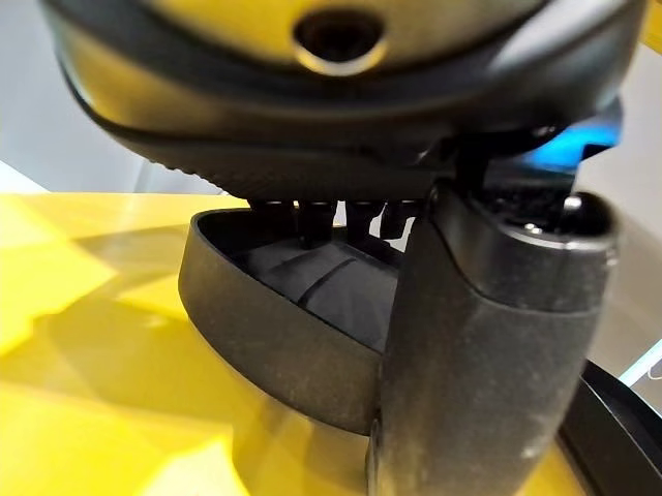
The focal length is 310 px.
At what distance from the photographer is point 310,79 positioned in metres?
0.046

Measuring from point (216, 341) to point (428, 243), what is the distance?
0.260 ft

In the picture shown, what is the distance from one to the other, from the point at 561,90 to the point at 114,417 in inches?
4.62

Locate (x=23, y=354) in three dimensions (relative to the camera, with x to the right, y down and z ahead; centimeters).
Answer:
(-8.7, 2.5, 8.4)

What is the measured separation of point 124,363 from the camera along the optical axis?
9.4cm

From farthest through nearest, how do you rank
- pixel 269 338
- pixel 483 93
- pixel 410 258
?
pixel 269 338, pixel 410 258, pixel 483 93

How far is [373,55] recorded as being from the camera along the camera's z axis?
43mm

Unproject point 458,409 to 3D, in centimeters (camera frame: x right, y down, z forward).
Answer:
(2.2, 2.9, 6.1)

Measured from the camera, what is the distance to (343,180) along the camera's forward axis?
0.070 metres

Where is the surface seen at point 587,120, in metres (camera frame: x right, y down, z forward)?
(0.041, -0.024, 0.053)

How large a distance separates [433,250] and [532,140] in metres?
0.025

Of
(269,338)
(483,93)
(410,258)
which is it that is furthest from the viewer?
(269,338)

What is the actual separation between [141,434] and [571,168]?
4.42 inches

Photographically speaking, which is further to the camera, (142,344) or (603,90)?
(142,344)

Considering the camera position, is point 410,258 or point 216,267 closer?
point 410,258

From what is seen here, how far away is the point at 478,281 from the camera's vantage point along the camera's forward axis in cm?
5.4

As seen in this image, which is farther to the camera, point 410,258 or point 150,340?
point 150,340

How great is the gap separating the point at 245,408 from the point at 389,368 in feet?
0.165

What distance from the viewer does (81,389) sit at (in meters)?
0.083

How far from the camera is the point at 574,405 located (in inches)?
7.75

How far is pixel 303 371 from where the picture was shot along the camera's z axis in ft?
0.306

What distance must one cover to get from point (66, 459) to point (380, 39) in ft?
0.339

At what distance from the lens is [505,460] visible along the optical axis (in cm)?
6.3
